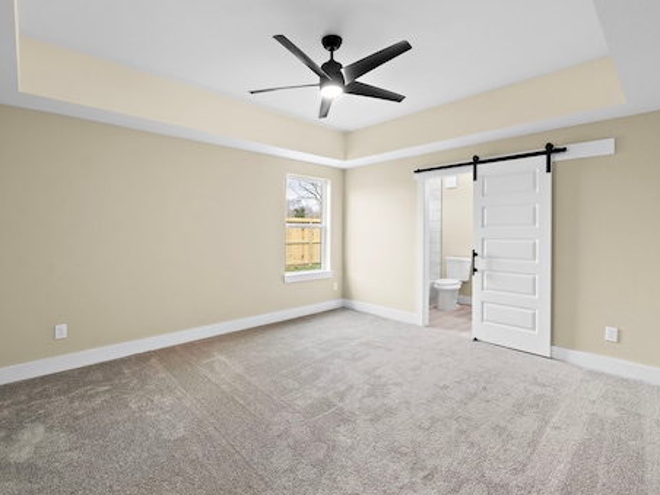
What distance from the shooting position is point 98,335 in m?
3.57

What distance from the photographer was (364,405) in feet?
9.03

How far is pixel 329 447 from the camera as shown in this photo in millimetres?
2228

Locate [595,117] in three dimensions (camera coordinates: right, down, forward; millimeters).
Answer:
(2463, -1218, 3320)

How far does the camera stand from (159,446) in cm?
223

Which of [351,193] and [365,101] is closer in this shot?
[365,101]

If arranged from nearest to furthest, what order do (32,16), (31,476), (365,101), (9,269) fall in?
(31,476), (32,16), (9,269), (365,101)

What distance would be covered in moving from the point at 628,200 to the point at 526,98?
132 centimetres

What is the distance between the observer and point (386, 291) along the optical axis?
5375 mm

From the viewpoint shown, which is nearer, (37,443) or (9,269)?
(37,443)

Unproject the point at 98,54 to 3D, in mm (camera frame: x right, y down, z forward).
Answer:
(-2012, -1682, 3019)

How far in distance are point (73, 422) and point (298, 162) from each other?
3876 mm

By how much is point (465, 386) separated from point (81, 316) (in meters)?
3.57

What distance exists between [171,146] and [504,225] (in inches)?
151

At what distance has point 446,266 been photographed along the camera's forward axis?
674 cm

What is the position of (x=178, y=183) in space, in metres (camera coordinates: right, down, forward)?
(-1.72, -0.74, 4.04)

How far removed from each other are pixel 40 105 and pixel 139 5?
1474 mm

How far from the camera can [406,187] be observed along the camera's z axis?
507cm

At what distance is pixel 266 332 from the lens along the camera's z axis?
4575mm

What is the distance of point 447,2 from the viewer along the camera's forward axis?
2.29 meters

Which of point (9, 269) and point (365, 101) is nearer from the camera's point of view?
point (9, 269)

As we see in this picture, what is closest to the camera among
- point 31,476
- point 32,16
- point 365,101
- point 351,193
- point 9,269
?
point 31,476

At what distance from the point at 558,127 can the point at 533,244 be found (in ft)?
3.98
